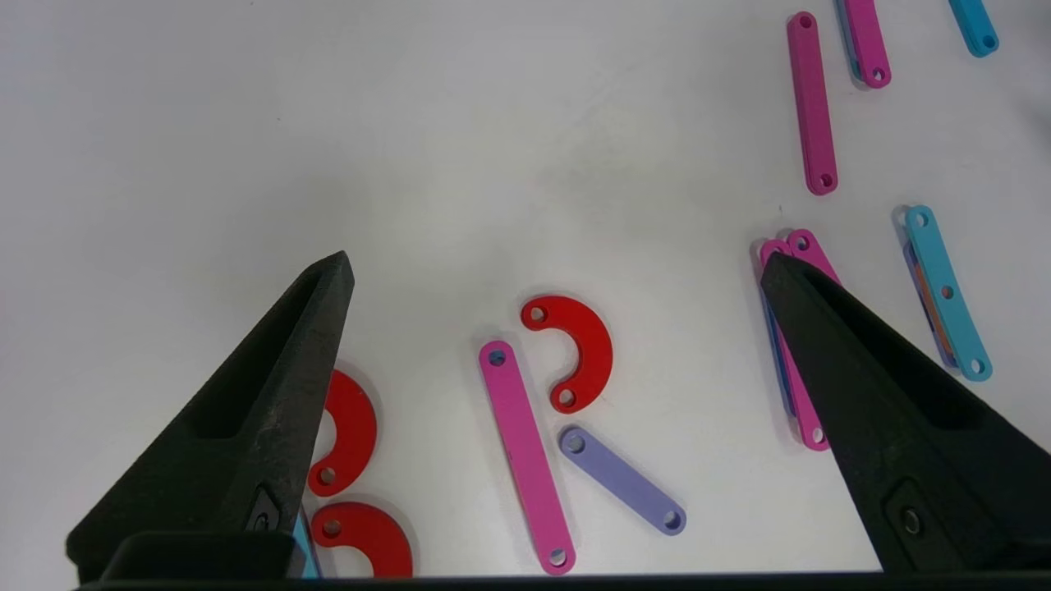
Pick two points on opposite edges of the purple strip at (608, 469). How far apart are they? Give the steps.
Physical size: about 9.1 cm
Edge pixels: (561, 432), (683, 529)
Apparent size = sqrt((683 - 561)^2 + (529 - 432)^2) = 156 px
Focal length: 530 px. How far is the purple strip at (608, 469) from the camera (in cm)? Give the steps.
Depth = focal length * physical size / apparent size = 530 * 9.1 / 156 = 30.9 cm
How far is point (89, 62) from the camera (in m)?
0.298
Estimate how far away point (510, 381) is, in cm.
29.3
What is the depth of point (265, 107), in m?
0.307
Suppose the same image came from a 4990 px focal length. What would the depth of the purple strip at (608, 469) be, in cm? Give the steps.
Depth = focal length * physical size / apparent size = 4990 * 9.1 / 156 = 291.1 cm
